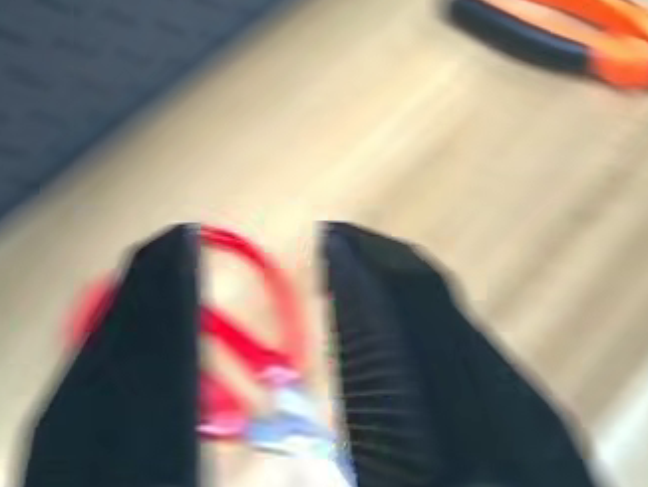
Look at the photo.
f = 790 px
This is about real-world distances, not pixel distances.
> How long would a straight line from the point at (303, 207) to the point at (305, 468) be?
I get 0.109 m.
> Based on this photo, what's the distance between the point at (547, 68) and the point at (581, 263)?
Estimated: 0.102 m.
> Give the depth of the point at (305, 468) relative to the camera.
Close to 0.282 m.
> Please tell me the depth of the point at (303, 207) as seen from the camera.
Roughly 0.338 m.
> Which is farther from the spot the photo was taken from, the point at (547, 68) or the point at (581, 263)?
The point at (547, 68) is further away.
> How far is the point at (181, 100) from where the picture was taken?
Its depth is about 0.372 m.
